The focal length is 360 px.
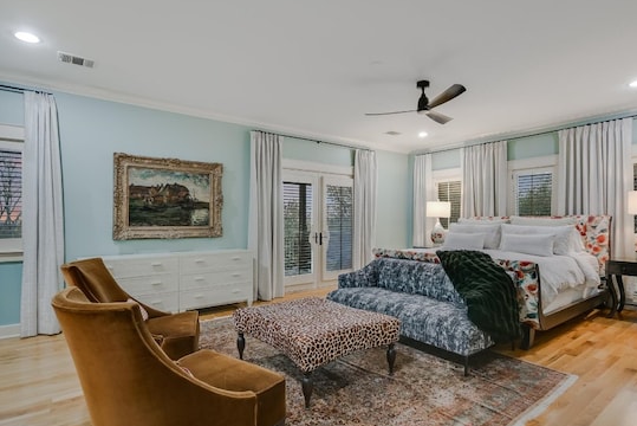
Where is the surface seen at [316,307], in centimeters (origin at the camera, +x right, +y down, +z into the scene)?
(-1, 80, 300)

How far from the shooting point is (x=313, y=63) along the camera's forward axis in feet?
11.1

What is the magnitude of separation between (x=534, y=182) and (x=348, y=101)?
3.24 meters

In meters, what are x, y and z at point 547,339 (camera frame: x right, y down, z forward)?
(2.33, 1.28, 3.44)

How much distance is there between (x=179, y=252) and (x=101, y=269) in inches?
70.3

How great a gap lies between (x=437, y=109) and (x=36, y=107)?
4.62 m

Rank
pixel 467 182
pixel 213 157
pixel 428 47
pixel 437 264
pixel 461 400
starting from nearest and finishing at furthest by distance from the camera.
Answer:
pixel 461 400
pixel 428 47
pixel 437 264
pixel 213 157
pixel 467 182

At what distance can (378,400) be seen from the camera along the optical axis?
2328 mm

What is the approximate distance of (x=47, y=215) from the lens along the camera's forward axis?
3886 millimetres

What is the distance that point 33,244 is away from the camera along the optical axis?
12.5 ft

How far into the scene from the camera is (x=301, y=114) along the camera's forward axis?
4.98 m

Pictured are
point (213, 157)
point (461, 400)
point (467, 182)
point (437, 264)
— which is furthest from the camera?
point (467, 182)

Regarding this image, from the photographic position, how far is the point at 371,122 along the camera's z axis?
531cm

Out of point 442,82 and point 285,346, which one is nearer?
point 285,346

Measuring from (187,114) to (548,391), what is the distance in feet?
16.1

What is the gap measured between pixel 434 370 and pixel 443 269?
3.57 feet

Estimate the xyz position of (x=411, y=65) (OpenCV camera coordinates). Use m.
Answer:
(0.89, -1.38, 3.35)

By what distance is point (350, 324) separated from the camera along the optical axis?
248cm

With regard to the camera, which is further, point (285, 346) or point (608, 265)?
point (608, 265)

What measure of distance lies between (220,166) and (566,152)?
4.86 metres

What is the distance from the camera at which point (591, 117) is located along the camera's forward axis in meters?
4.69

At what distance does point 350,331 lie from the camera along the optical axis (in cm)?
242

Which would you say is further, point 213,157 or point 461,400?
point 213,157
